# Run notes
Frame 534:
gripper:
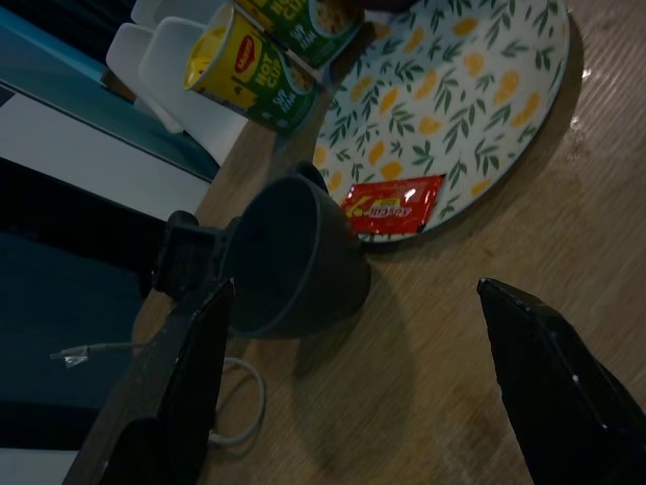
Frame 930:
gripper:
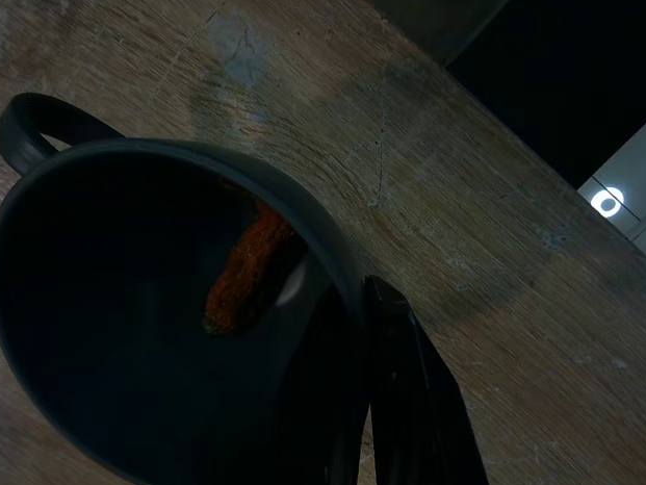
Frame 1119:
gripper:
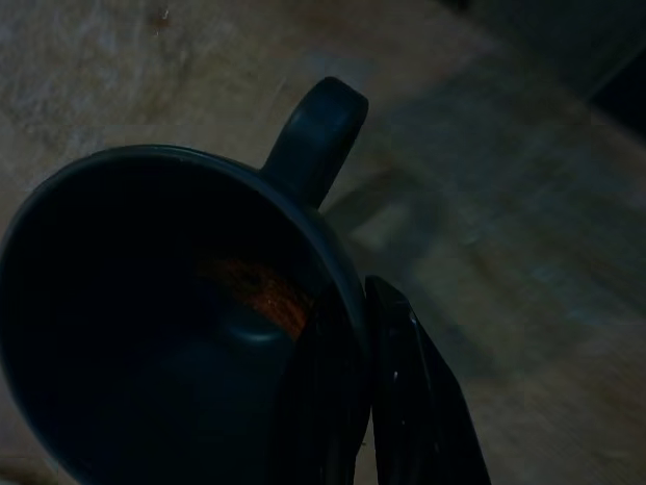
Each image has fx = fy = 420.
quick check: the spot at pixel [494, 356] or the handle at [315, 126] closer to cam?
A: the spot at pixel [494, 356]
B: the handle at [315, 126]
B
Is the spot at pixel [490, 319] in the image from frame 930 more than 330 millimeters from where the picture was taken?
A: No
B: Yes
A
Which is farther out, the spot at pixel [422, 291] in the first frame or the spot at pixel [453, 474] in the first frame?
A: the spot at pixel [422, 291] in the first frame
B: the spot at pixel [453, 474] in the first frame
A
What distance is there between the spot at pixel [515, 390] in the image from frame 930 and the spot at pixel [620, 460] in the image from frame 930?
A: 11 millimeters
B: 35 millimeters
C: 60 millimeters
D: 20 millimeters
C
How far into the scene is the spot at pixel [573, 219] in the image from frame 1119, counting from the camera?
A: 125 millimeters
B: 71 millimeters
A
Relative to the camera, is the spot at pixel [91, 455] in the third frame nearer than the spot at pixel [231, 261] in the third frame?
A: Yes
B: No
A
